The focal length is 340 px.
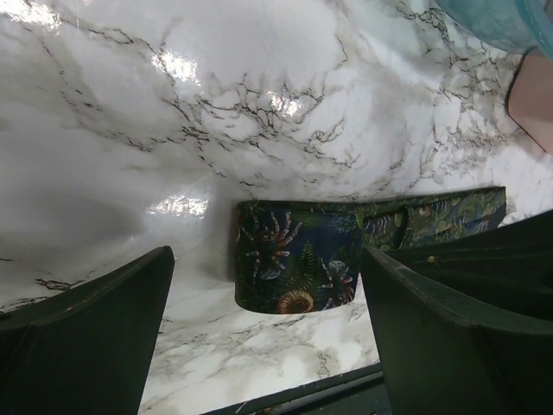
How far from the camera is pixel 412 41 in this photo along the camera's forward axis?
0.754 ft

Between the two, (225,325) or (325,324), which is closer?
(225,325)

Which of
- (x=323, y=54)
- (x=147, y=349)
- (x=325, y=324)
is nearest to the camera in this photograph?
(x=147, y=349)

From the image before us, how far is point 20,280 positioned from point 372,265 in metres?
0.14

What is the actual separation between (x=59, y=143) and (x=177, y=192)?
0.176 ft

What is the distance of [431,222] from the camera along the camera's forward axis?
1.011ft

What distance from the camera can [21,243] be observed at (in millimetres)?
135

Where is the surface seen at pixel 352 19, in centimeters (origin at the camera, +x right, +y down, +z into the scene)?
(4.2, -11.1, 19.4)

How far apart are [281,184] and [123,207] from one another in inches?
3.52

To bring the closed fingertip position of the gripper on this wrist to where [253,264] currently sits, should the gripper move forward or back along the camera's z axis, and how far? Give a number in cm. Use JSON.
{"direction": "forward", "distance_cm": 2.2}

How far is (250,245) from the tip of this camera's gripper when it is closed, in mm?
24

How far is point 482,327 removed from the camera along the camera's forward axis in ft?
0.20

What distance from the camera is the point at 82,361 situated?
0.08 metres

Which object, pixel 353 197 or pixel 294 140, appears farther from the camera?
pixel 353 197

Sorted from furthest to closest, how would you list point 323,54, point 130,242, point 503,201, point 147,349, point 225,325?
point 503,201, point 225,325, point 323,54, point 130,242, point 147,349

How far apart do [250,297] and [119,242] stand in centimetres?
6.9

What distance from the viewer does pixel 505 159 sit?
38.9cm

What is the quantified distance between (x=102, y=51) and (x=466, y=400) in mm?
159

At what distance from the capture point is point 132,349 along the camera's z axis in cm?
10.9

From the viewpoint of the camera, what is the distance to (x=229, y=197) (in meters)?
0.19

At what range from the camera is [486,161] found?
0.36 m

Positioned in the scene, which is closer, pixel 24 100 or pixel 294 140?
pixel 24 100

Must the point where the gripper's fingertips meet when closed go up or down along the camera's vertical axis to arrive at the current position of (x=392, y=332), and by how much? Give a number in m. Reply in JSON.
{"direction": "down", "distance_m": 0.020}

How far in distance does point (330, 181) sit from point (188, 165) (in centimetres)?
10.1

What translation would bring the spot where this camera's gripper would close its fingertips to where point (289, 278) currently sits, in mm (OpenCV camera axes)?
(12, 15, 22)

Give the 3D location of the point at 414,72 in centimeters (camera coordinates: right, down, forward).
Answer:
(9.7, -10.0, 24.1)

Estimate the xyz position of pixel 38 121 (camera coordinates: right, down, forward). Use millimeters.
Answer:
(-90, -34, 125)
